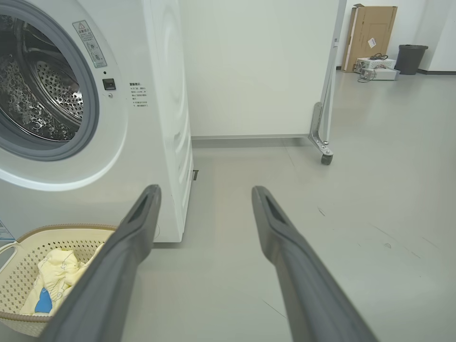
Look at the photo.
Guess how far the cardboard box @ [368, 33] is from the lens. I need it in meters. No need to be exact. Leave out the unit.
2.44
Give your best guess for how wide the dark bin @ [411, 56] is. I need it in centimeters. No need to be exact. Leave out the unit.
23
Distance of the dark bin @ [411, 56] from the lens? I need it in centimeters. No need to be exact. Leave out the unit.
229
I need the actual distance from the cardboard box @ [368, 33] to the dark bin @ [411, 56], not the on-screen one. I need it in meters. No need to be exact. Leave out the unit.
0.49
